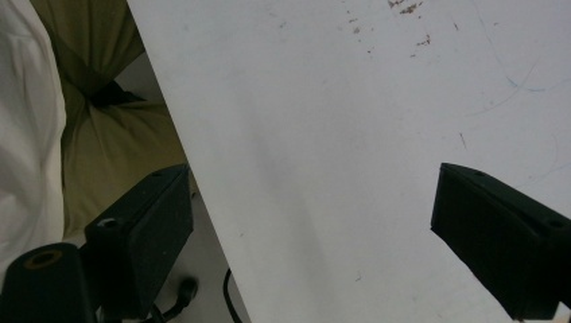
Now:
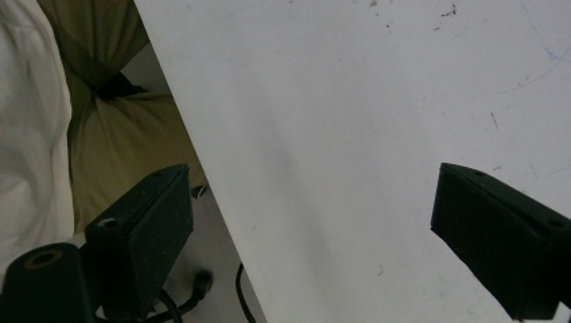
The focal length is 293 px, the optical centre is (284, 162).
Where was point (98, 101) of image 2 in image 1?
[92, 109]
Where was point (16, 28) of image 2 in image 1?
[14, 37]
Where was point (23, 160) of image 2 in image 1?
[17, 166]
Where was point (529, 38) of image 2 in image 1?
[494, 67]
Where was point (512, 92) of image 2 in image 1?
[479, 114]
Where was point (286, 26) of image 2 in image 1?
[276, 48]
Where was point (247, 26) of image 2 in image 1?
[240, 47]
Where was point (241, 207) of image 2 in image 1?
[231, 216]
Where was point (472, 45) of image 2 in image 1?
[444, 71]
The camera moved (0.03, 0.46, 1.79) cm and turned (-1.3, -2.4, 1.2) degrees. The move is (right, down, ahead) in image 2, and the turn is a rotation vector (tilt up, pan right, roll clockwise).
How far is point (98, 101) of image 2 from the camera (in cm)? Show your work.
Match in image 1: (92, 109)
Lens distortion: small
With the camera's turn undone = (92, 109) rotated by (1.3, 2.4, -1.2) degrees = (107, 107)
Parallax in x = 107 - 98 = 9 px, too small to triangulate
Depth by eye: about 36.7 cm
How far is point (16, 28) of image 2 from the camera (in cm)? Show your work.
Match in image 1: (14, 37)
Lens distortion: small
With the camera's turn undone = (14, 37) rotated by (1.3, 2.4, -1.2) degrees = (31, 39)
Parallax in x = 31 - 16 = 15 px
Pixels from centre = 31 - 284 = -253 px
Depth = (focal length * move right - pixels from centre * move ahead) / parallax = (293 * 0.03 - (-253) * 1.79) / 15 = (8.79 - (-452.87)) / 15 = 461.66 / 15 = 30.8 cm
